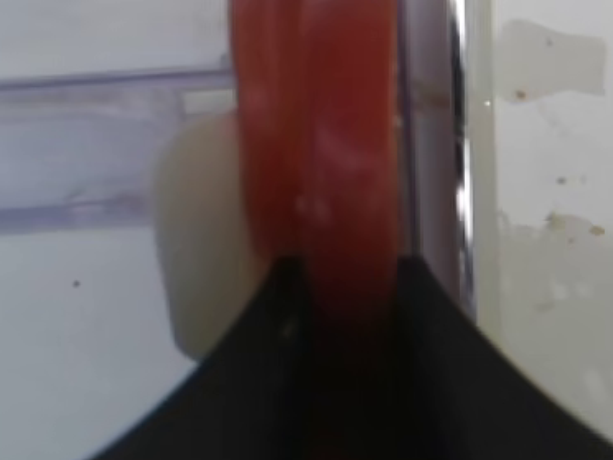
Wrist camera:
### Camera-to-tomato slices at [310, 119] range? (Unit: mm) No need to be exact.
I'd say 103 mm.

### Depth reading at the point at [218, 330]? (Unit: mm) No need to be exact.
Roughly 126 mm.

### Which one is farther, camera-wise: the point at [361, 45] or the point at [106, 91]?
The point at [106, 91] sits farther back.

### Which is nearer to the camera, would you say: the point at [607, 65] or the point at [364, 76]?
The point at [364, 76] is closest.

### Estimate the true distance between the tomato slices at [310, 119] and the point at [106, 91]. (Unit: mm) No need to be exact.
They're about 84 mm apart.

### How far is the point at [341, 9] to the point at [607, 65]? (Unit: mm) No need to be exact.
Just about 79 mm.

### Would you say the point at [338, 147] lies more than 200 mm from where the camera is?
no

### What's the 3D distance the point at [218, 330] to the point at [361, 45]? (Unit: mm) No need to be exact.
Around 49 mm.

